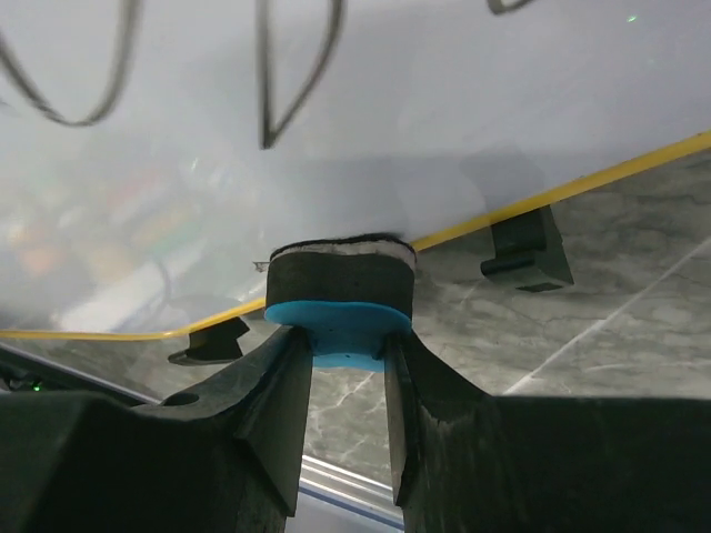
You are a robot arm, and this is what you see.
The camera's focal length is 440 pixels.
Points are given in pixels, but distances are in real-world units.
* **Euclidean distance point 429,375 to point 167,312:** 4in
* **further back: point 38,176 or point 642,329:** point 642,329
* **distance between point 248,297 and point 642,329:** 5in
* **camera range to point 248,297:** 6in
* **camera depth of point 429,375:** 3in
